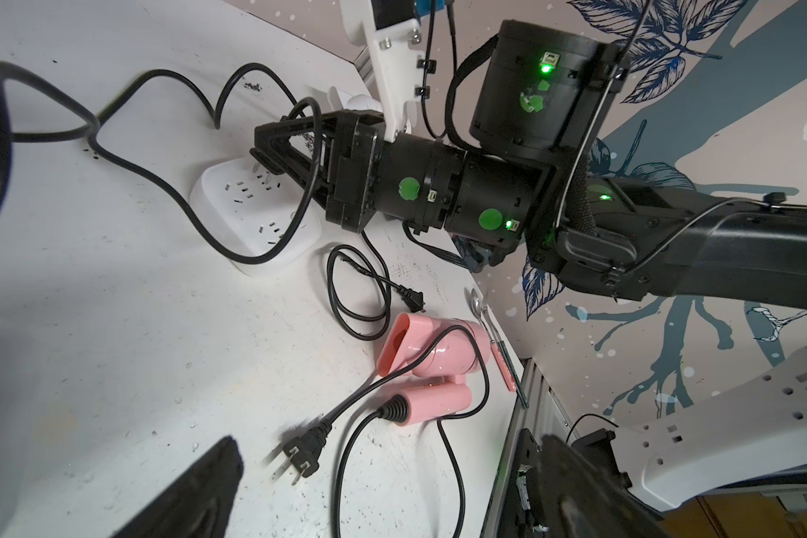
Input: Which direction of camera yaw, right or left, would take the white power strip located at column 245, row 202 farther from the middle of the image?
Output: Right
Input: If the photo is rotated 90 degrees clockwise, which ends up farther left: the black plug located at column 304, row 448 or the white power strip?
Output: The black plug
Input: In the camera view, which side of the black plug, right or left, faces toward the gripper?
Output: Right
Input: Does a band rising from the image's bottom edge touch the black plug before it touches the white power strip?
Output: Yes
